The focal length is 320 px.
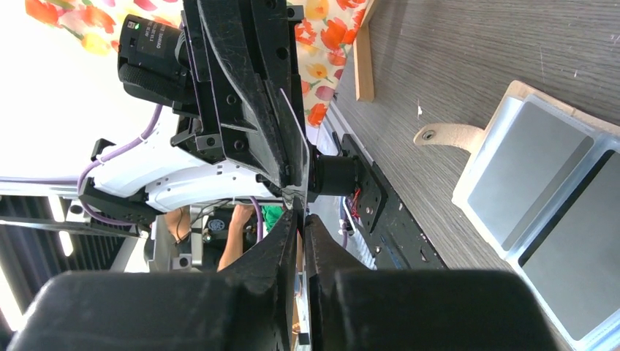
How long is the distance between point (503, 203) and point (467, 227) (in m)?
0.053

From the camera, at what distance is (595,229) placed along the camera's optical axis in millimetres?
156

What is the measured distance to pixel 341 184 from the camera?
0.467 m

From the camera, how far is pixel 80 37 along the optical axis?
1.215 ft

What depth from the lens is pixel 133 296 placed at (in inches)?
1.28

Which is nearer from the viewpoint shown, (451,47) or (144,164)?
(451,47)

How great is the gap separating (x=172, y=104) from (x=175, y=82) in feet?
0.111

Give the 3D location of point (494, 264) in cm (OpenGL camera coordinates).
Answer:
(13.9, -6.3, -23.2)

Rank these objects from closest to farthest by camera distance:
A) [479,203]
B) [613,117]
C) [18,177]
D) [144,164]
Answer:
[613,117]
[479,203]
[144,164]
[18,177]

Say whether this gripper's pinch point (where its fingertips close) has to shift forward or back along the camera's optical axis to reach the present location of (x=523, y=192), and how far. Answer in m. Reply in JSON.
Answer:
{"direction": "forward", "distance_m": 0.049}

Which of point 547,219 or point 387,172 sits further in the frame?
point 387,172

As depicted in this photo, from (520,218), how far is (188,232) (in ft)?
2.831

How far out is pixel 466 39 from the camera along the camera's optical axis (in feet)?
0.897

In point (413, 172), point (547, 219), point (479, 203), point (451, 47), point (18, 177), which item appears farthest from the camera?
point (18, 177)

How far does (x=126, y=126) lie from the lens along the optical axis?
27.26 inches

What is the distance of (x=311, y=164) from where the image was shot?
460 millimetres

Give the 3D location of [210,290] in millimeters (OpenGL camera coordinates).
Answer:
(-10, -12, -33)

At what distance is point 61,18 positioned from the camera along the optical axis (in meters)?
0.356

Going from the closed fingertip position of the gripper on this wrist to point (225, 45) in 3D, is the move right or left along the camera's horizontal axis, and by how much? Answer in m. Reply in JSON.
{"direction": "left", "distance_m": 0.042}

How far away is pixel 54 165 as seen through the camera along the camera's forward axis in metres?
0.753

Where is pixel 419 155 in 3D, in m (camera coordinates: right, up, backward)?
(0.121, 0.026, -0.337)

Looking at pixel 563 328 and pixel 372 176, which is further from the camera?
pixel 372 176

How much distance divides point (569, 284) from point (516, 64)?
14.7 cm

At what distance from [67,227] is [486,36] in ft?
2.970

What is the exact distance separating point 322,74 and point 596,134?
1.002 feet

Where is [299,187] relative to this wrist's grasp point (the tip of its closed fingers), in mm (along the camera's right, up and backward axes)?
(0, 14, -3)

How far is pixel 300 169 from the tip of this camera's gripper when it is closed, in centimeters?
2.3
